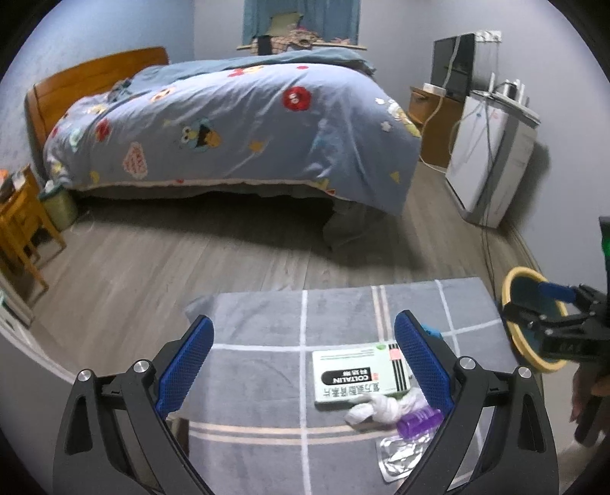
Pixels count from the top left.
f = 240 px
1. Compare the depth of the surface at (374, 188) and the white tissue wad at (381, 407). Which is farther?
the surface at (374, 188)
2. Need depth of the blue patterned duvet at (236, 118) from the camera.
around 22.4 inches
3. am i right that the purple spray bottle at (417, 421) is further from camera than the surface at (111, 299)
Yes or no?
no
4. Checking: how far is the surface at (334, 69) from my camera right now?
around 21.3 inches
5. Does the camera see the surface at (121, 246) at a greater distance than the wooden cabinet at (431, 126)? Yes or no?
no
6. What is the Euclidean distance between the purple spray bottle at (417, 421) and the surface at (242, 179)?
around 28.0 inches
